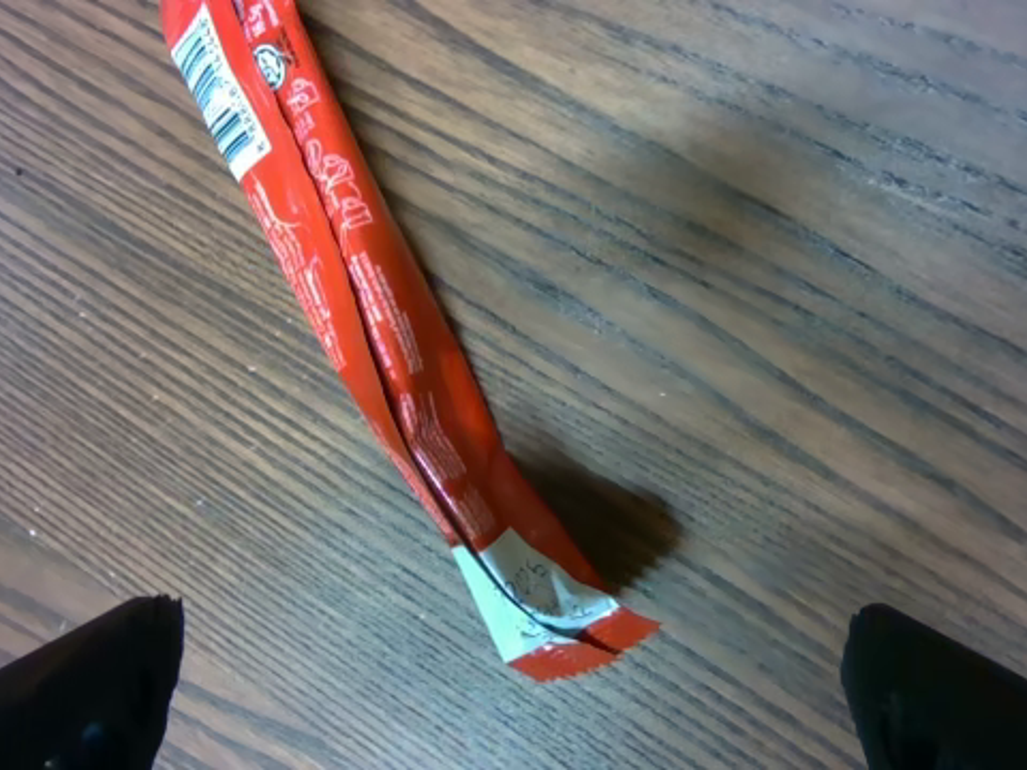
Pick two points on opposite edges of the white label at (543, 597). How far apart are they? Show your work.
Real size ≈ 2.1 cm
Opposite edges: (512, 530), (565, 643)
Apparent size = √((565 − 512)² + (643 − 530)²) = 125 px
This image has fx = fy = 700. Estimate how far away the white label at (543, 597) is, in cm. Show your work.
Depth = focal length × real size / apparent size = 700 × 2.1 / 125 = 11.8 cm
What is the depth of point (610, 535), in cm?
13.6
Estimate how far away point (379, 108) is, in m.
0.13
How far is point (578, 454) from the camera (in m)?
0.14
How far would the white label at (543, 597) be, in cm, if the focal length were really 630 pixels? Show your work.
Depth = focal length × real size / apparent size = 630 × 2.1 / 125 = 10.6 cm
